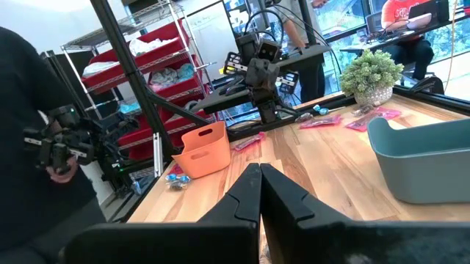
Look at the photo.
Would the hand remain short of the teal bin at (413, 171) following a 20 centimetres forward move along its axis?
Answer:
Nope
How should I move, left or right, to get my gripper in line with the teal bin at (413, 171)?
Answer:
Right
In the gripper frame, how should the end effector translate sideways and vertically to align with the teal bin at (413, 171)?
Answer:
18.7 centimetres right and 8.1 centimetres down
